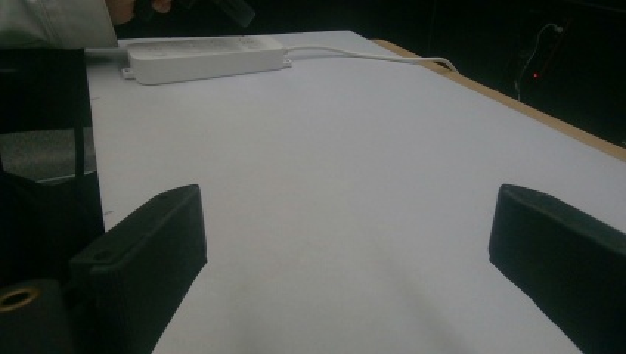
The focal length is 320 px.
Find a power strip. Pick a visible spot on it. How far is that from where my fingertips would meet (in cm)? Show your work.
Where the fingertips would meet: pixel (337, 195), depth ~ 11.2 cm
Power strip: pixel (185, 59), depth ~ 39.8 cm
Forward = object depth - fingertip depth = 39.8 - 11.2 = 28.6 cm
Right of the fingertips ~ -16.7 cm
Down from the fingertips ~ -15.3 cm
Straight-line distance = sqrt(forward**2 + right**2 + down**2) = sqrt(28.6**2 + (-16.7)**2 + (-15.3)**2) = 36.5 cm
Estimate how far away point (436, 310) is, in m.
0.192
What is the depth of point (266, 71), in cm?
46.8
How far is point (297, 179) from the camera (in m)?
0.276
